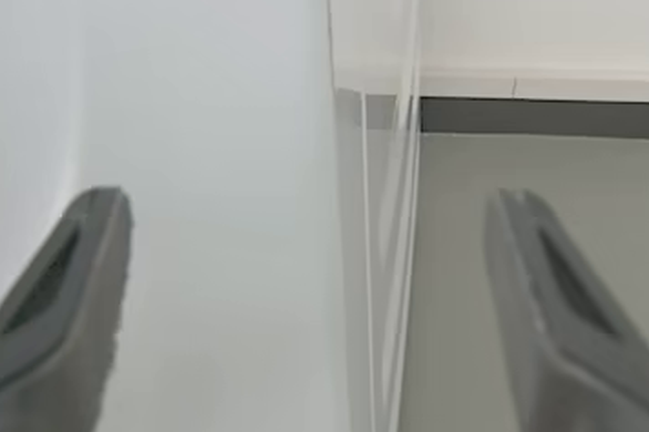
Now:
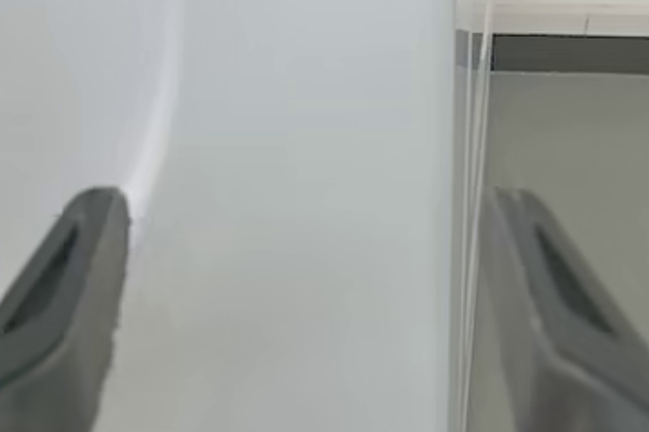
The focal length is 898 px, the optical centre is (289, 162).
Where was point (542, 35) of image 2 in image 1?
[470, 98]
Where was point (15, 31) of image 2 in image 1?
out of view
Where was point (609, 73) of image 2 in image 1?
[538, 135]
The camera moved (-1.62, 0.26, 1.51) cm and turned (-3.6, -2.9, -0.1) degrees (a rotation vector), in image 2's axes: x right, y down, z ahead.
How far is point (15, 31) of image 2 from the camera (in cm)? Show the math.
Match in image 1: out of view, so can't triangulate
Depth ~ 26.7 cm
